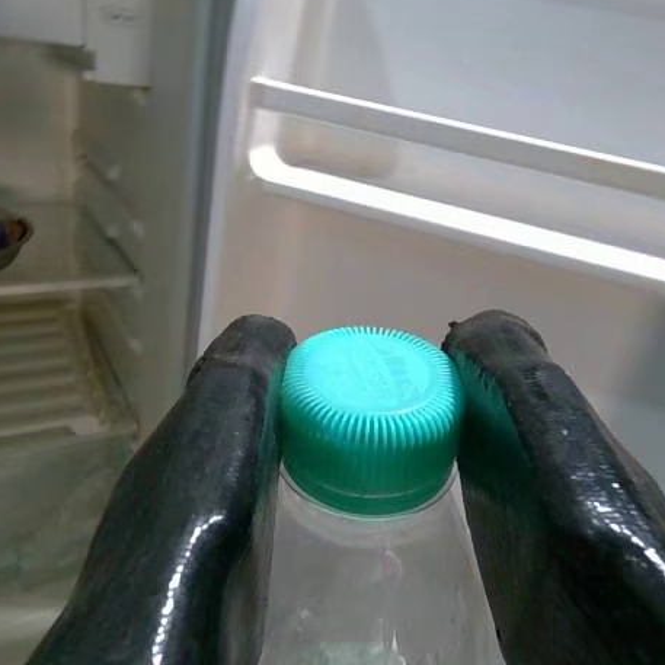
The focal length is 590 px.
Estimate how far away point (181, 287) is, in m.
0.47
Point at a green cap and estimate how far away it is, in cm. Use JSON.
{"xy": [370, 395], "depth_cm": 8.3}
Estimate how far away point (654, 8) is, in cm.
28.7
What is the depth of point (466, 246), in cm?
34.3
